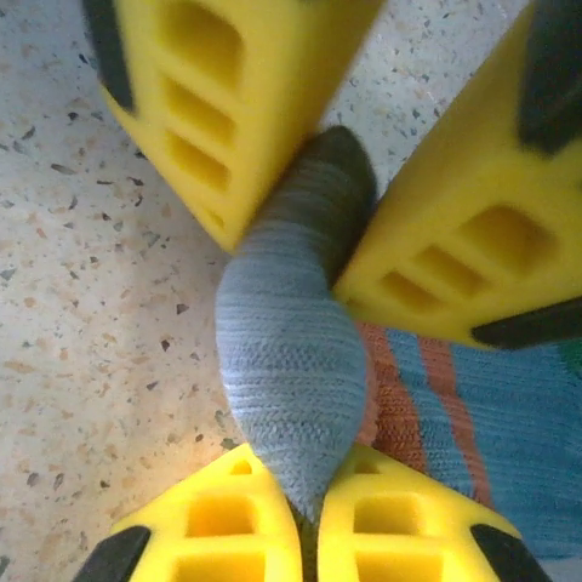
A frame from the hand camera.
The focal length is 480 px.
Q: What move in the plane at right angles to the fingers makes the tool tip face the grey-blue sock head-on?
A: Left 0.3 centimetres and up 3.1 centimetres
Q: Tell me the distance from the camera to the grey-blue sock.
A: Approximately 7.4 centimetres
